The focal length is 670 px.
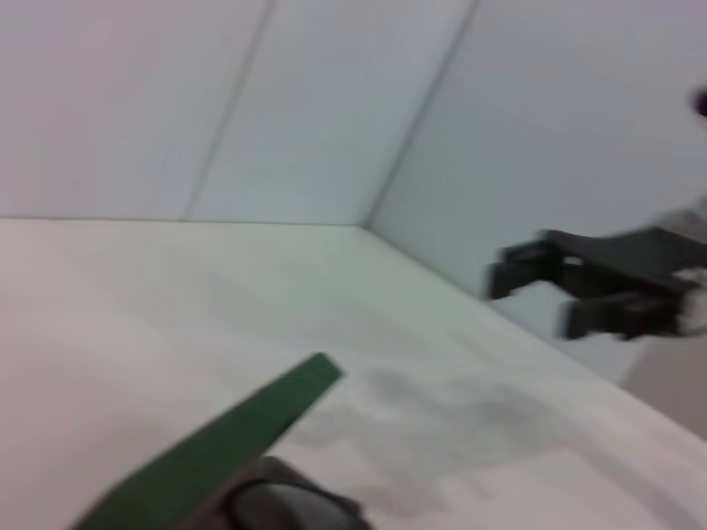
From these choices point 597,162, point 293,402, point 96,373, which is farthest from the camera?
point 597,162

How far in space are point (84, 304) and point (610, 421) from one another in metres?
0.523

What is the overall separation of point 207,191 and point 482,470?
33.5 cm

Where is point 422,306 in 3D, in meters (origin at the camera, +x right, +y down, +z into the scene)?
(0.084, 0.042, 0.737)

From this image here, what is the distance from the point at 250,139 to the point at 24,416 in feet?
1.223

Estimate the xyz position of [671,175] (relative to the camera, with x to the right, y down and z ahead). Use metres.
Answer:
(0.368, -0.106, 0.771)

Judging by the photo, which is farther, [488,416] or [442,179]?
[442,179]

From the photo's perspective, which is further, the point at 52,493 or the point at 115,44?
the point at 115,44

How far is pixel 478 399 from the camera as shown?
574 mm

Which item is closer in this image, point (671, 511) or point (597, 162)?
point (671, 511)

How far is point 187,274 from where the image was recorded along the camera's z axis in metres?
0.513

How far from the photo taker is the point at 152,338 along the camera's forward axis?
16.10 inches

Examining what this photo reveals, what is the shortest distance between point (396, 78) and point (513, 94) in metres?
0.159

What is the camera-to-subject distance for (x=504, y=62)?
0.848 m

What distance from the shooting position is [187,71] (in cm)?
51.2

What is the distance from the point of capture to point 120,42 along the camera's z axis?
0.450m

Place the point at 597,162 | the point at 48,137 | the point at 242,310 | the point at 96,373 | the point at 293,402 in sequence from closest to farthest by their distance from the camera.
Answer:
the point at 293,402 < the point at 96,373 < the point at 48,137 < the point at 242,310 < the point at 597,162

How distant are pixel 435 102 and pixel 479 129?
72 millimetres

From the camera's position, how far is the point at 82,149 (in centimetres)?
47.2

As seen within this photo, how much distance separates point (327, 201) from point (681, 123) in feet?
1.347

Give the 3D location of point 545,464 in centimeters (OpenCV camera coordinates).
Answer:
(15.1, 15.0, 51.7)

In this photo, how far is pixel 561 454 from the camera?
21.65 inches

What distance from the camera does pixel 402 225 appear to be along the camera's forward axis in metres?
0.922
